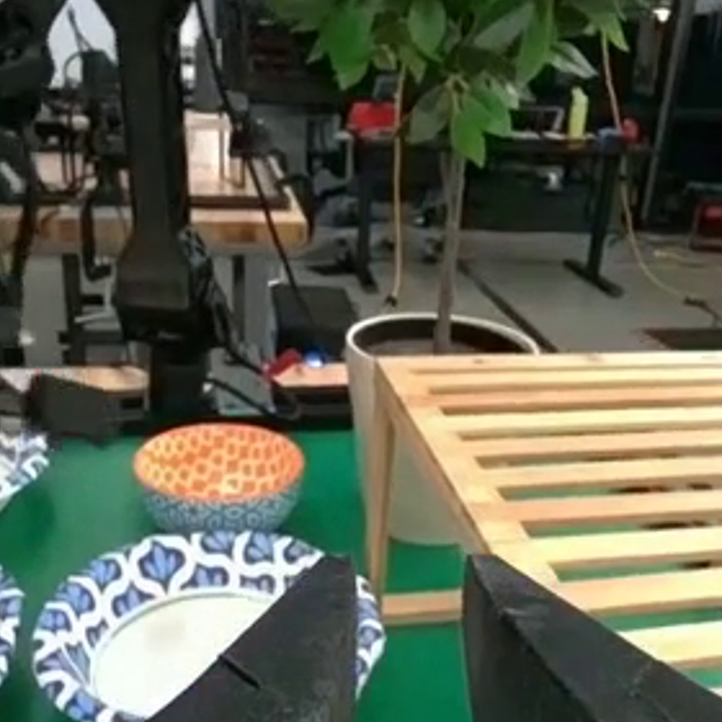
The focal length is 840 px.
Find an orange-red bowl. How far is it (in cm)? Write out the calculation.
Pixel: (215, 470)
Edge pixels: (138, 479), (300, 475)
Span in pixels = √((300 − 138)² + (479 − 475)²) = 162 px
Real span ≈ 10.3 cm
Distance = focal length × real span ÷ span in pixels = 840 × 10.3 ÷ 162 = 53.4 cm
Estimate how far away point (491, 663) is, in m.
0.088
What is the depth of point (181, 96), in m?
0.604
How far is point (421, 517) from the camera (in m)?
0.551
